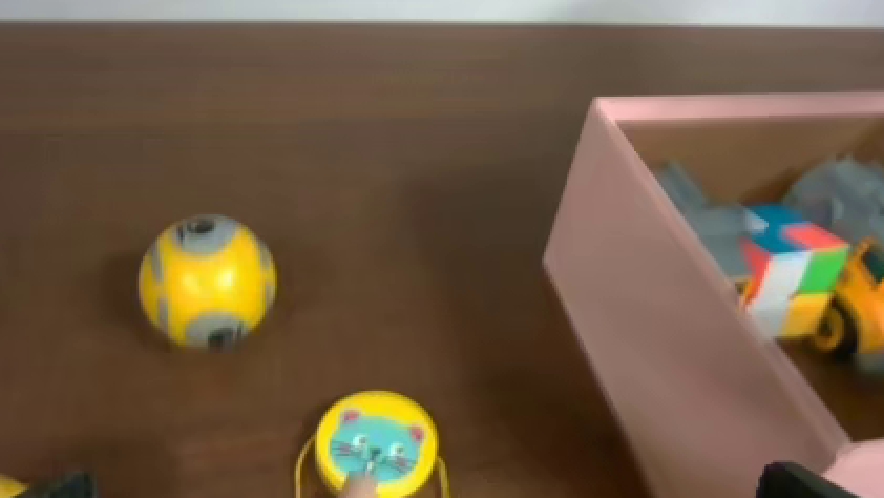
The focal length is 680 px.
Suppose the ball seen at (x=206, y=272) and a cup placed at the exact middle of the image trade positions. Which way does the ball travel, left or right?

right

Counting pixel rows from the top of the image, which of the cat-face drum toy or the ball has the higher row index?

the cat-face drum toy

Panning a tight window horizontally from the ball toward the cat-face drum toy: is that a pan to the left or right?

right

